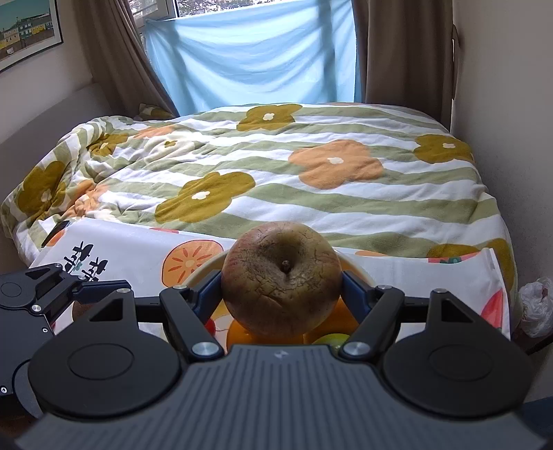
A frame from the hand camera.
Q1. How far is pixel [144, 155] from me, looking through this camera? Measure in cm. Digits only.
A1. 99.8

Q2. Compute the depth of pixel [378, 421] in camera coordinates. Measure in cm. Digits only.
A2. 3.4

Q3. Estimate the camera's range to pixel [208, 299]. Measure in cm. Digits only.
A3. 10.5

